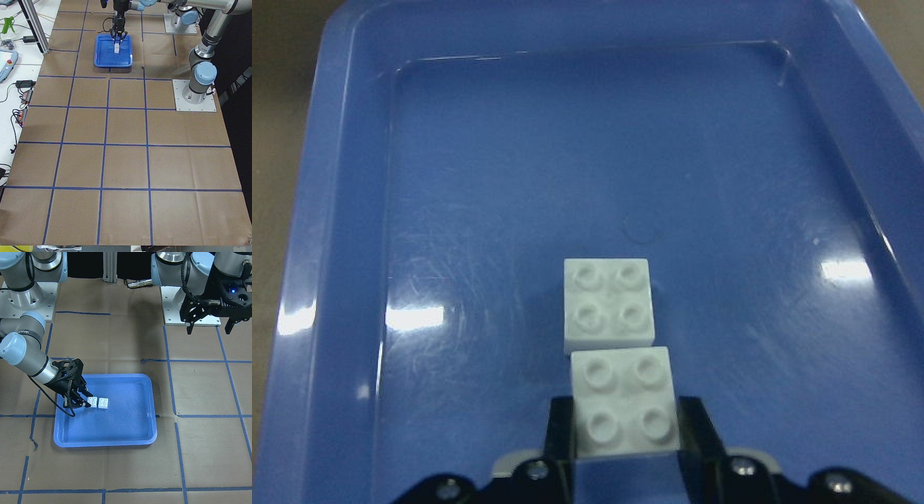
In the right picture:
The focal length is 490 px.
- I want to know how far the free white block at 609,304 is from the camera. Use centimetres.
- Looks like 17.8 cm.
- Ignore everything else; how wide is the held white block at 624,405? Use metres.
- 0.031 m, roughly.
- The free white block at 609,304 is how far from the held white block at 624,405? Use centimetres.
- Roughly 4.0 cm.
